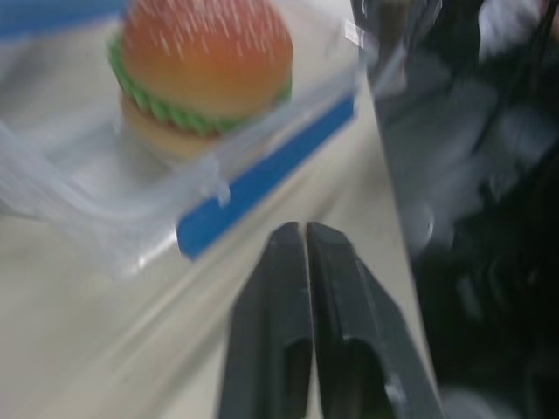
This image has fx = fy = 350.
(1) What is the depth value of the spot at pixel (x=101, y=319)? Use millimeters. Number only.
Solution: 162
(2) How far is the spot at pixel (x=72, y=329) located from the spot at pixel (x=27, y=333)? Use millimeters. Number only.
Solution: 18
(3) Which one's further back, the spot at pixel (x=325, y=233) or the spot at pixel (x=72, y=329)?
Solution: spot at pixel (x=72, y=329)
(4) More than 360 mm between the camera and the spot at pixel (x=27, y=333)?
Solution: no
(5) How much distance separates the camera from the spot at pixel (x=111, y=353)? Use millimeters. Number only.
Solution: 155
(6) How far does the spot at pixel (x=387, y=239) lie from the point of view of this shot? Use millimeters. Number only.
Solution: 232
